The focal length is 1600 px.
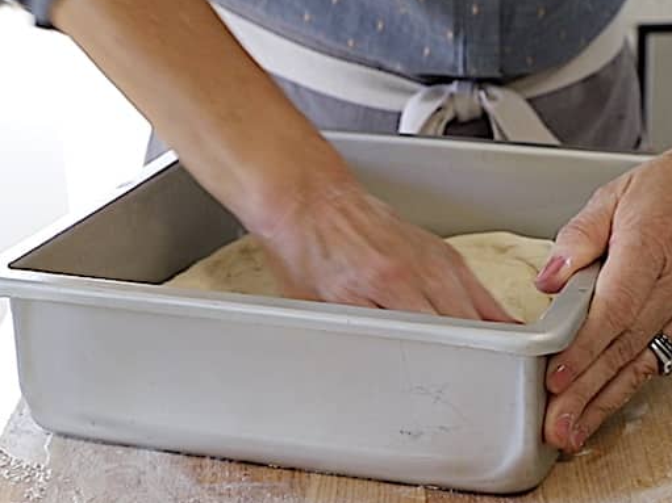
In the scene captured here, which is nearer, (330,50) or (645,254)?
(645,254)

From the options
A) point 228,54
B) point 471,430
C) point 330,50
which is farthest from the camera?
point 330,50

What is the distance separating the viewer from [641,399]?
80 centimetres

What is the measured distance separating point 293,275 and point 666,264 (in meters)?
0.19

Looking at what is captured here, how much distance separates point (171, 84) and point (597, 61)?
1.17 feet

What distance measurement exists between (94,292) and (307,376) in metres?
0.10

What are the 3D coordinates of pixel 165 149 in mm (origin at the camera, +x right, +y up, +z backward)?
(-111, 67, -1055)

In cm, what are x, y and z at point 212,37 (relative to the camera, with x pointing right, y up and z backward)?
(-6, 11, -83)

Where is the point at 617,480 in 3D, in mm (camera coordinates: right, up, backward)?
(129, -105, -728)

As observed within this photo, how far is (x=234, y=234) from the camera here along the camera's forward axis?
3.19 feet

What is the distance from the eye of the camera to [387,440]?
2.33 ft

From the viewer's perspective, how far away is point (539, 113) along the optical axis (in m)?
1.04

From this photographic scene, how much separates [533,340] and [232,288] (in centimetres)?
28

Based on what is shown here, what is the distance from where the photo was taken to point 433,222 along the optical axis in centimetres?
96

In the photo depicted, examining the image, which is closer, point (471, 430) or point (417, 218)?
point (471, 430)

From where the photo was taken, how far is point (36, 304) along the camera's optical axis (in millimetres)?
744

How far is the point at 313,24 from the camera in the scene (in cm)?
101

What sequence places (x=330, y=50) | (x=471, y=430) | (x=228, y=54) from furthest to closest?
(x=330, y=50) → (x=228, y=54) → (x=471, y=430)

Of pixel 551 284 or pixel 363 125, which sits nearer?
pixel 551 284

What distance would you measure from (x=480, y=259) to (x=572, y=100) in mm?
195

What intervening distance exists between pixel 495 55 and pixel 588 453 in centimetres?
32

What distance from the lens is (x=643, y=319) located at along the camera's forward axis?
76 centimetres

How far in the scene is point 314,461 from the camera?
733 mm
